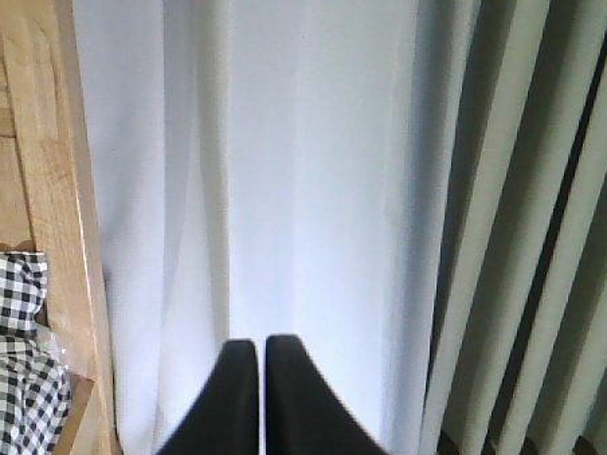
From the viewpoint, the spot at x=599, y=309 is farther than the spot at x=292, y=12 by approximately 32.3 cm.
The Euclidean distance from the spot at x=505, y=159 to the spot at x=473, y=286 measures 21.4 cm.
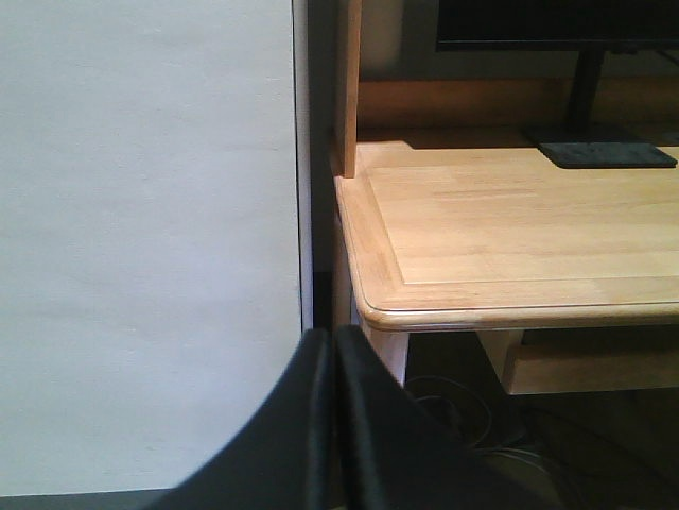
From the viewpoint, the spot at x=34, y=475 is farther than the spot at x=33, y=241 by approximately 21.4 cm.
The Euclidean distance from the spot at x=34, y=475 to the spot at x=532, y=430 measures 108.0 cm.
